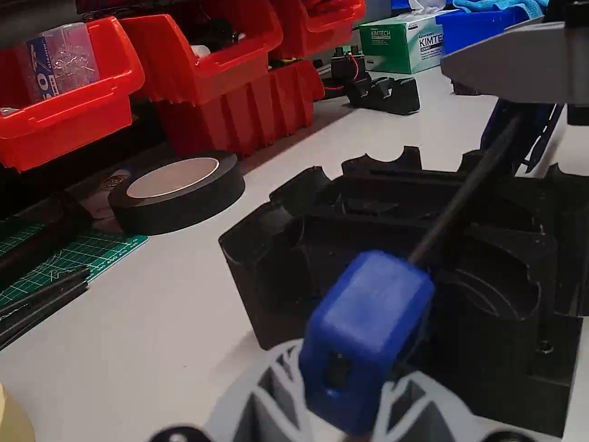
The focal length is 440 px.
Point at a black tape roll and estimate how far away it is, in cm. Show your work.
Position in the image: (172, 196)
Edges: (114, 214), (240, 172)
Span in pixels = sqrt((240 - 114)**2 + (214 - 172)**2) = 133 px
Real span ~ 10.3 cm
Depth = focal length * real span / span in pixels = 440 * 10.3 / 133 = 34.1 cm
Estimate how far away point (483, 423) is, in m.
0.149
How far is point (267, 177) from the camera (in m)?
0.393
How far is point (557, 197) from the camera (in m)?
0.156
